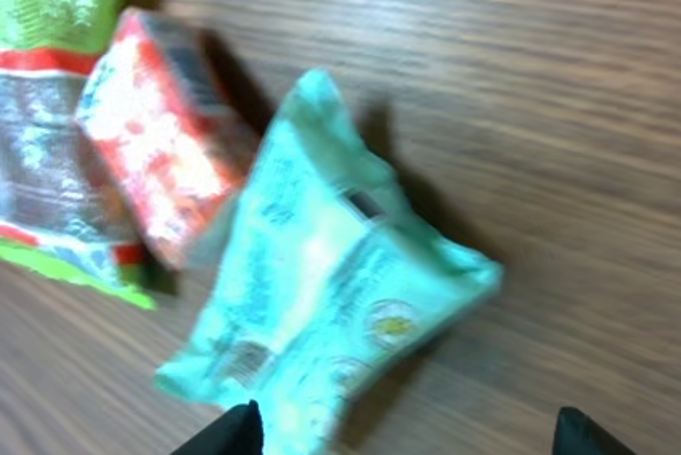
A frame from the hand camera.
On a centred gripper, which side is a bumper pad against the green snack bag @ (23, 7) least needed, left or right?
right
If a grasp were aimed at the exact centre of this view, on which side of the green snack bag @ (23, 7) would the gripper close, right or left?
right
